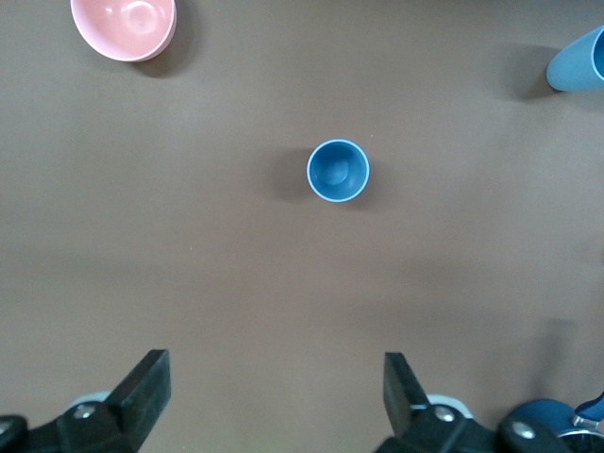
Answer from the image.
Q1. Give me the depth of the point at column 550, row 183. In metres, please. No need to be exact.
A1. 0.57

Q2. What is the Euclidean distance between the point at column 139, row 257 and the point at column 581, row 70? In metres, please. No need to be exact.
A2. 0.69

Q3. Depth of the point at column 565, row 153 minus depth of the point at column 581, row 70? In metres, please. No need to be exact.
A3. 0.09

